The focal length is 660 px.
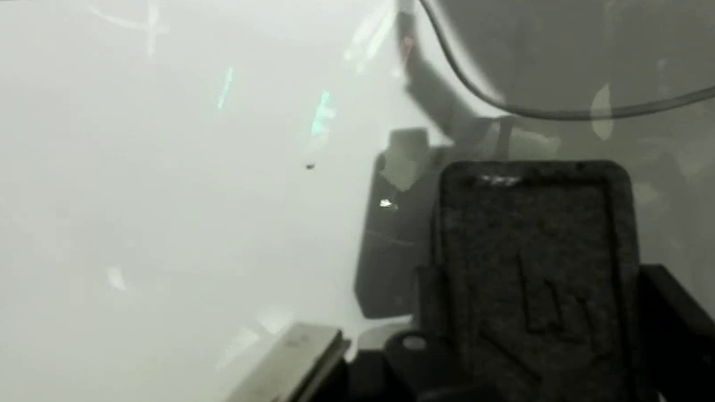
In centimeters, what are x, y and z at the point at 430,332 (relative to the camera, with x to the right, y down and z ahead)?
(1.4, 2.5, 12.6)

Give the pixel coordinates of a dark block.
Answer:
(539, 214)

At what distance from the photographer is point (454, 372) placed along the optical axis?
111mm

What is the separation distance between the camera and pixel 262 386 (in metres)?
0.109

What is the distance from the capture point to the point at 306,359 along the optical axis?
0.115m

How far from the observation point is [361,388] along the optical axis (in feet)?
0.381

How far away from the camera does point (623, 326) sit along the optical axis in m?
0.148

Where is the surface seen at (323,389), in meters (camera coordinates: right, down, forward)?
(-0.006, 0.031, 0.108)

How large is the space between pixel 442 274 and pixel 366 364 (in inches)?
1.50

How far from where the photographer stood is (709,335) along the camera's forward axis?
0.121 m

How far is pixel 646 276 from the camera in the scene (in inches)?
5.90

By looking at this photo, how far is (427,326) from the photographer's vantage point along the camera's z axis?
131mm

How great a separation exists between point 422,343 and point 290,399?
0.029 meters
